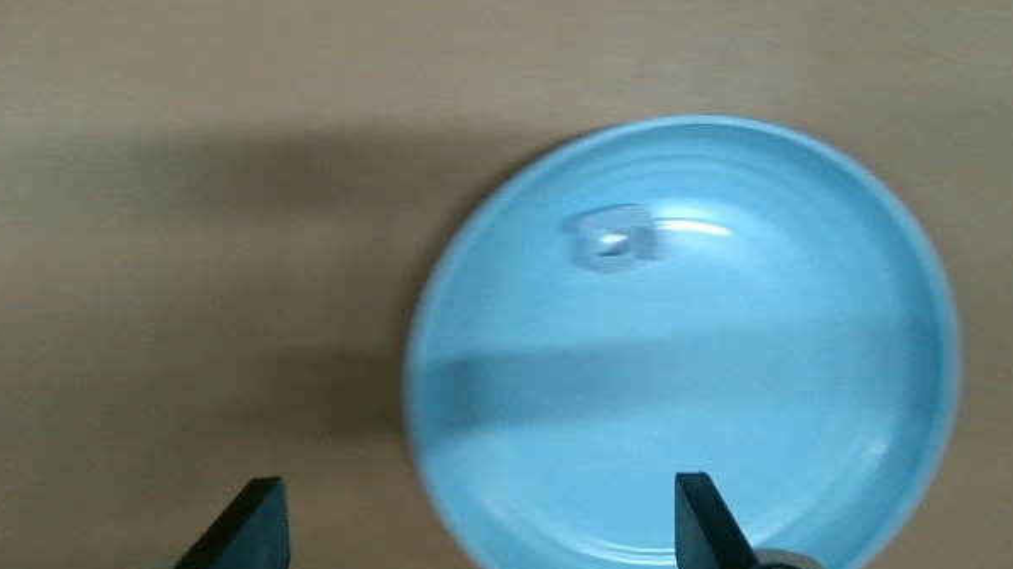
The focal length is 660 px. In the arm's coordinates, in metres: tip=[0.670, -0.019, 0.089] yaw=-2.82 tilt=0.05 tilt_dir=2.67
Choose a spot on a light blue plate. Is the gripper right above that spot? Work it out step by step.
Light blue plate: at (792, 394)
Where the gripper would land: (486, 370)
Offset right in the image: about 0.120 m
Offset up in the image: about -0.015 m
Image right, in the arm's axes = (cos(yaw), sin(yaw)) = (cos(-2.82), sin(-2.82)) = (-0.949, -0.316)
Image up, in the arm's axes = (-sin(yaw), cos(yaw)) = (0.316, -0.949)
Move = offset right * image right + offset up * image up = 0.120 * (-0.949, -0.316) + (-0.015) * (0.316, -0.949) = (-0.119, -0.024) m
Goal = tip + move = (0.670, -0.019) + (-0.119, -0.024) = (0.551, -0.043) m
Distance to move = sqrt((-0.119)^2 + (-0.024)^2) = 0.121 m
Lined up (within 0.02 m)? 0.121 >= 0.02, so no
